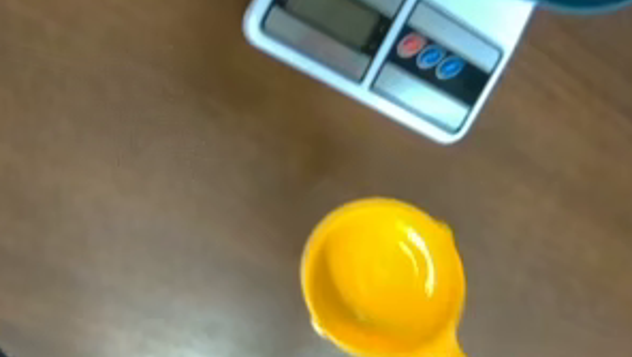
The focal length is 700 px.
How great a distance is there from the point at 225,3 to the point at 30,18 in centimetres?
9.9

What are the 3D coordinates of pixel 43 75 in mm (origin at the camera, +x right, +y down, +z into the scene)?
(-131, -49, 318)

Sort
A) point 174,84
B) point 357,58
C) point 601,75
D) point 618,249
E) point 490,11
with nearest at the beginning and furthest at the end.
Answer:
point 174,84 → point 357,58 → point 490,11 → point 601,75 → point 618,249

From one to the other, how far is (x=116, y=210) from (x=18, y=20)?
107 millimetres

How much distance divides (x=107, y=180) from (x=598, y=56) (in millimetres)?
328

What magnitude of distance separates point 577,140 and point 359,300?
256mm

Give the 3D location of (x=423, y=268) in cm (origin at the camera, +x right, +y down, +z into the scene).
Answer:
(4.3, 3.7, 29.5)

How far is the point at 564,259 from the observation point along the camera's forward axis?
50.7 centimetres

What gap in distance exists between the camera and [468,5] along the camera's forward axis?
1.299 feet

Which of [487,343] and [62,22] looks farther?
[487,343]

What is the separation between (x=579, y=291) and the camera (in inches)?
20.49

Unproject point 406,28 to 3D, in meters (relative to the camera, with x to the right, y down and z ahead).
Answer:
(0.047, -0.081, 0.384)

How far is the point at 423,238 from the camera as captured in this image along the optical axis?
29.4cm

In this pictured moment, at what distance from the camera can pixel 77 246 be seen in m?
0.34

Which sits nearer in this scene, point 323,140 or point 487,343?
point 323,140

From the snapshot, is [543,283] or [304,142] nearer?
[304,142]

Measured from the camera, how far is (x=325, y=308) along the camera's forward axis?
11.43 inches

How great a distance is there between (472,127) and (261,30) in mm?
160

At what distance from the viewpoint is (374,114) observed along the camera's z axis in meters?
0.41

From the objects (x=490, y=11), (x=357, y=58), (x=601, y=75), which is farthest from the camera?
(x=601, y=75)

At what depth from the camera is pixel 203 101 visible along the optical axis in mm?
359

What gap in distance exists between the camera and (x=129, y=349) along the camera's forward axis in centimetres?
37.1

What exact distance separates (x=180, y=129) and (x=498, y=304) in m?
0.26
